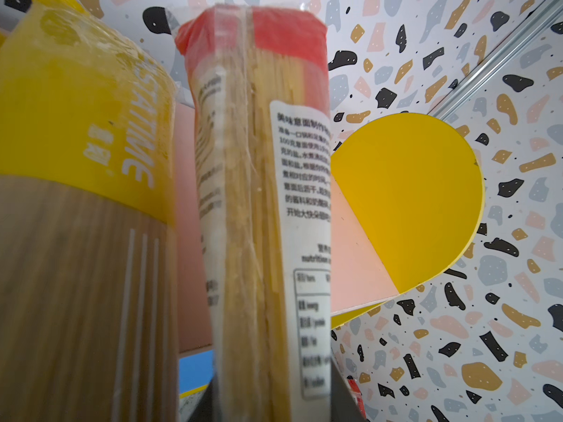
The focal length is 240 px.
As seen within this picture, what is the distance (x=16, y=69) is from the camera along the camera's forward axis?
0.11 metres

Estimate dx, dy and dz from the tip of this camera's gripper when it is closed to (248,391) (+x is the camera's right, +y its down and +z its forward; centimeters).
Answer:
(-0.7, -1.5, -3.7)

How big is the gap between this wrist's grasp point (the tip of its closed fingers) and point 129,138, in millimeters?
126

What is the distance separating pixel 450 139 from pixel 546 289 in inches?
16.96

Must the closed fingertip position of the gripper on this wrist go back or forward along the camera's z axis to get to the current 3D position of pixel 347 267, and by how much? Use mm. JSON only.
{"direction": "forward", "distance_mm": 144}

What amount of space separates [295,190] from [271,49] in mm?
49

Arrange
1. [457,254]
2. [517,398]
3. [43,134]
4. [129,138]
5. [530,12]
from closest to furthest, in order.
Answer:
1. [43,134]
2. [129,138]
3. [457,254]
4. [517,398]
5. [530,12]

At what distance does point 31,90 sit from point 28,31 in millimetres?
50

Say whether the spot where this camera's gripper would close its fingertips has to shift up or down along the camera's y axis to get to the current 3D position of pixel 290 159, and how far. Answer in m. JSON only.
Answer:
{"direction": "up", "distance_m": 0.071}

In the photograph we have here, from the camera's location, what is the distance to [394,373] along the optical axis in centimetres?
61.6

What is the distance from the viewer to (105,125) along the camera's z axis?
4.72 inches

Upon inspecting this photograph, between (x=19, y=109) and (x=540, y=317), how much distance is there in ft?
2.37

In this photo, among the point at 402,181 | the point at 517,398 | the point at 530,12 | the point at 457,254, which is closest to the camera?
the point at 457,254

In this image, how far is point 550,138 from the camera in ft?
1.51

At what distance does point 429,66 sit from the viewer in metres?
0.50

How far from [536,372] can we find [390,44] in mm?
624

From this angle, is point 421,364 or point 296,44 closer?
point 296,44

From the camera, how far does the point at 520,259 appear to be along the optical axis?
1.543ft

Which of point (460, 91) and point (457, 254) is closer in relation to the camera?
point (457, 254)

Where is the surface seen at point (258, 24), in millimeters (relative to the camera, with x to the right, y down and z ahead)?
(-8, -62, 88)

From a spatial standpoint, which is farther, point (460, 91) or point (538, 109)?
point (460, 91)

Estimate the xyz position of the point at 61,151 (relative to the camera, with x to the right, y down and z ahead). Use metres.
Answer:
(-0.092, -0.023, 0.100)

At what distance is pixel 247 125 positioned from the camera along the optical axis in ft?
0.27

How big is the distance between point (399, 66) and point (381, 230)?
0.36m

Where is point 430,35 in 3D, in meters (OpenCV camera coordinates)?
(0.271, -0.297, 0.448)

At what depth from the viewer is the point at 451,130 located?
0.788 ft

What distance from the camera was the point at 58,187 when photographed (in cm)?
9.2
